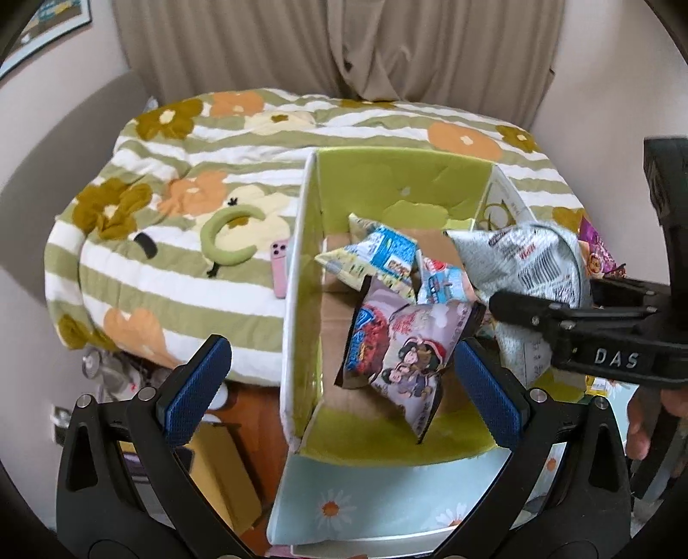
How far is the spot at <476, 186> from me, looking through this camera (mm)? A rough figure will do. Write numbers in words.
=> three hundred thirty-two millimetres
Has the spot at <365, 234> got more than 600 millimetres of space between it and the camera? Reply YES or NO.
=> NO
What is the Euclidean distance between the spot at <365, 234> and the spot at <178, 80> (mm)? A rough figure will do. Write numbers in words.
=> one thousand one hundred seventy-two millimetres
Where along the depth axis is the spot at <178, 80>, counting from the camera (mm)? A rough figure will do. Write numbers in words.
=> seven hundred seventy-eight millimetres
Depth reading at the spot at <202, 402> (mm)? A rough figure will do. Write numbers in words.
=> seventy-five millimetres
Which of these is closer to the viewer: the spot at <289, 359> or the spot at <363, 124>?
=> the spot at <289, 359>
